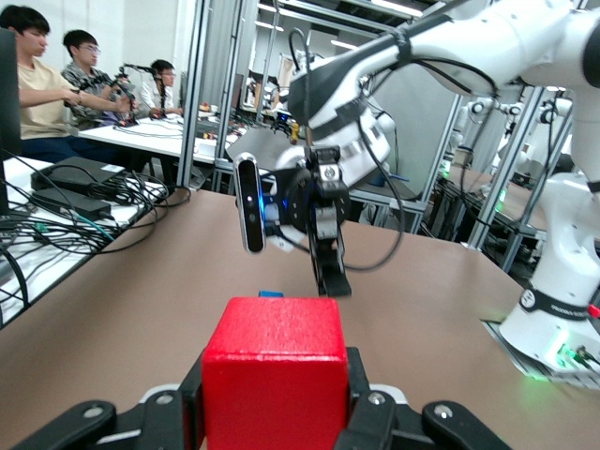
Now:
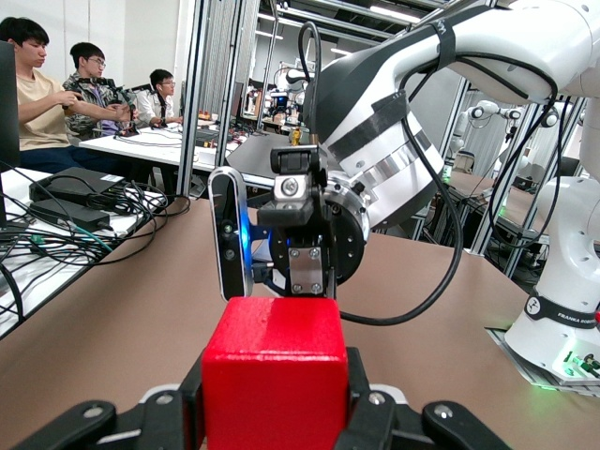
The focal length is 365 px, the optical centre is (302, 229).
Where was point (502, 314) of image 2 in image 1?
[497, 306]
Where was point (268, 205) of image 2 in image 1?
moved
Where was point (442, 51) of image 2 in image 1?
moved
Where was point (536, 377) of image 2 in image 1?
[529, 368]
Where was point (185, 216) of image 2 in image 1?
[185, 206]
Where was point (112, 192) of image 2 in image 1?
[113, 182]
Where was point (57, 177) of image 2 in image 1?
[59, 166]
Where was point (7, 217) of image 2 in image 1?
[10, 205]
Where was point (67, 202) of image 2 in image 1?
[70, 192]
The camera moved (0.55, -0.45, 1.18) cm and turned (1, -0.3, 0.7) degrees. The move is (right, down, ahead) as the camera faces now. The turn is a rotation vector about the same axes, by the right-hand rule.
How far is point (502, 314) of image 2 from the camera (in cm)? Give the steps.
Same point in image 1: (497, 306)
Lens distortion: small
Corrected for the turn = (497, 306) rotated by (-1, 0.3, -0.7) degrees = (501, 310)
Disparity in y = 310 - 314 = -4 px, too small to triangulate
Estimated depth: about 101.2 cm
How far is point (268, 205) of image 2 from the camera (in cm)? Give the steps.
Same point in image 1: it moved, so can't triangulate
Estimated depth: about 20.8 cm
